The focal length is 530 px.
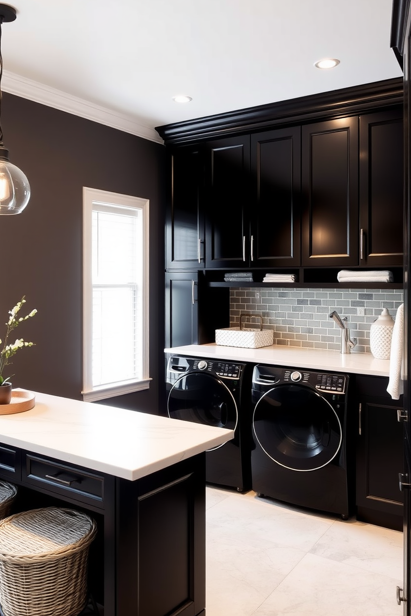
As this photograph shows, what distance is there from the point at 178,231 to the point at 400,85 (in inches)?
77.0

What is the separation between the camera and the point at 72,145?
3708 millimetres

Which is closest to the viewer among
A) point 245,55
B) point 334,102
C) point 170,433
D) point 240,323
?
point 170,433

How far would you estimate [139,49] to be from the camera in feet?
9.55

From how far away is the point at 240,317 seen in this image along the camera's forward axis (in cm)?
456

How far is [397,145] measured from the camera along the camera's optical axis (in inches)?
134

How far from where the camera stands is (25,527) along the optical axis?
6.65ft

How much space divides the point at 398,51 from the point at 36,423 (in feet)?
6.83

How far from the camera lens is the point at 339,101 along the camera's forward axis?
3558 mm

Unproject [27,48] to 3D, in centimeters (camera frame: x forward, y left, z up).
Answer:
(287, 97, 142)

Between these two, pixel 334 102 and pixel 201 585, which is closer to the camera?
pixel 201 585

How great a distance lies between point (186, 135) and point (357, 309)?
1.96 metres

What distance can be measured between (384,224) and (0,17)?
8.18ft

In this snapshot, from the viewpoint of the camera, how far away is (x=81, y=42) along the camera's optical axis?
281 cm

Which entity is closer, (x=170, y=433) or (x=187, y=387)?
(x=170, y=433)

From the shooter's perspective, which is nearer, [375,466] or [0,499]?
[0,499]

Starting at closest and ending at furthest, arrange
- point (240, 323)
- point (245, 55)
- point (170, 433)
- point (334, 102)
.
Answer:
point (170, 433), point (245, 55), point (334, 102), point (240, 323)

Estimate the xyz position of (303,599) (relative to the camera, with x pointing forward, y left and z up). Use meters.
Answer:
(2.51, -0.47, -1.40)

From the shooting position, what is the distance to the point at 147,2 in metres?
2.43

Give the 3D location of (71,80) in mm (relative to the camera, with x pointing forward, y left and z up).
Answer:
(3351, 857, 1447)

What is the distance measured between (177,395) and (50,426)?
1.91 meters

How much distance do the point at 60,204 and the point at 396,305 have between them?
2.48 meters

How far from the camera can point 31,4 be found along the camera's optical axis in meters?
2.43
